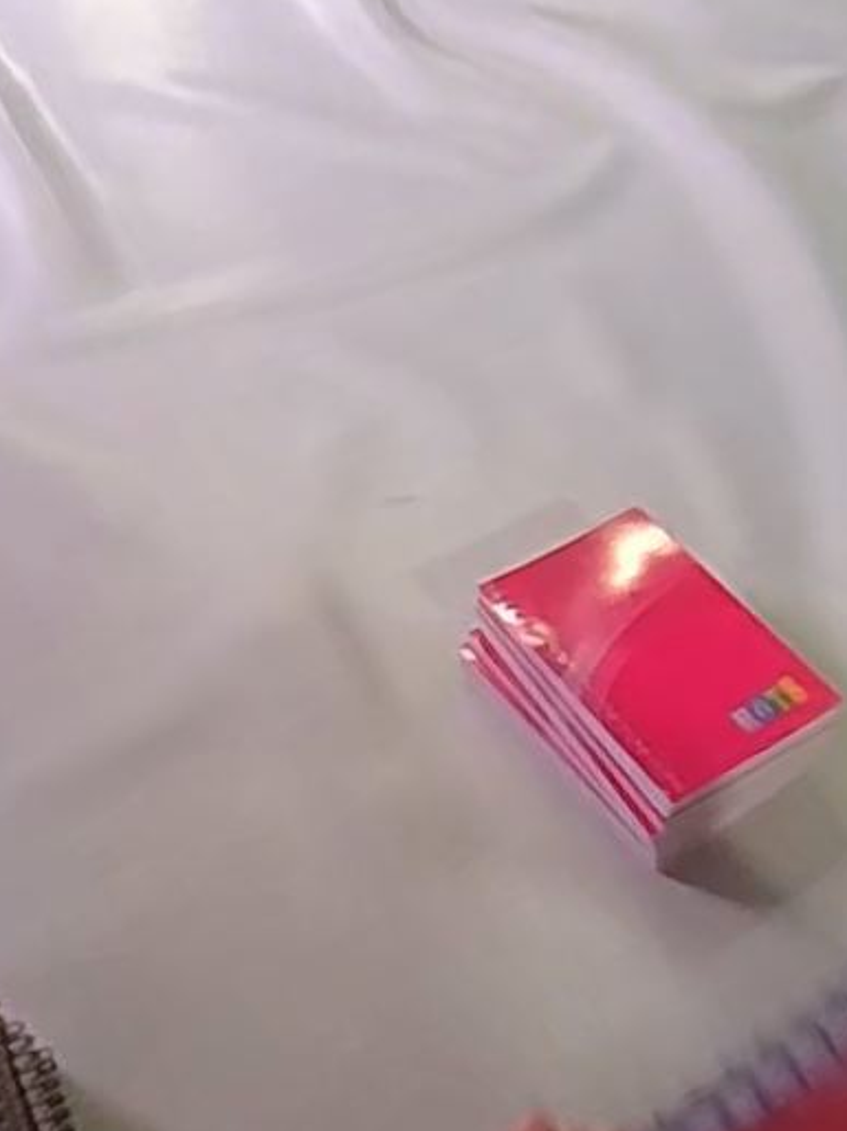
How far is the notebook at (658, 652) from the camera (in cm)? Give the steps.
Opposite edges: (533, 558), (752, 772)
Physical size ≈ 11.6 cm
Size in the image = sqrt((752 - 533)^2 + (772 - 558)^2) = 306 px
Focal length ≈ 1400 px
Distance = focal length * physical size / size in the image = 1400 * 11.6 / 306 = 53.1 cm
